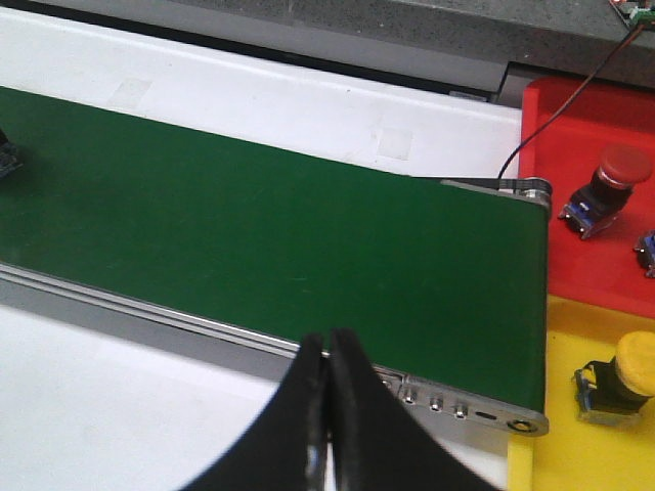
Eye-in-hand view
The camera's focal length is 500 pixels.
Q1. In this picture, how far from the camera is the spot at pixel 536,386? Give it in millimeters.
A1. About 276 mm.

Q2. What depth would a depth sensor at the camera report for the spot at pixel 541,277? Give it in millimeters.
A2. The camera is 319 mm from the spot at pixel 541,277.

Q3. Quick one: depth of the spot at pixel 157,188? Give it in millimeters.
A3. 352 mm, roughly.

